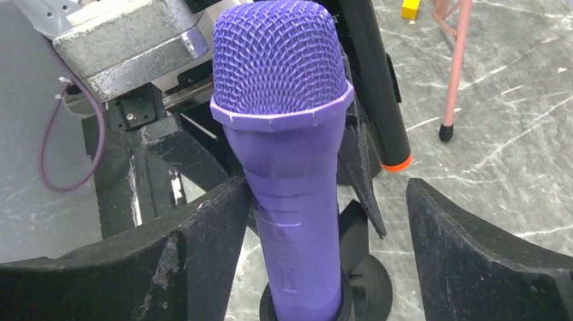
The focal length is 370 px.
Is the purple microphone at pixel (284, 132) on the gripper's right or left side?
Left
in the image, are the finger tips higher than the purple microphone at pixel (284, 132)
No
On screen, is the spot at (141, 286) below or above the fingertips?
Below
